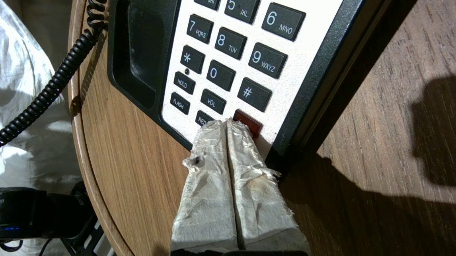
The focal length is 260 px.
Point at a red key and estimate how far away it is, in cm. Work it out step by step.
Position in the image: (248, 122)
Endpoints: (236, 110), (259, 134)
Span in the image = √((259 − 236)² + (134 − 110)²) = 33 px
Actual span ≈ 1.6 cm
Distance from the camera = focal length × actual span / span in the image = 260 × 1.6 / 33 = 12.6 cm
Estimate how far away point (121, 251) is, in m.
0.271
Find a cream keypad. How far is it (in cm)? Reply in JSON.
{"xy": [233, 55], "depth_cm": 11.3}
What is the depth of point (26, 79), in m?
0.432
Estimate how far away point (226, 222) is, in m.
0.074
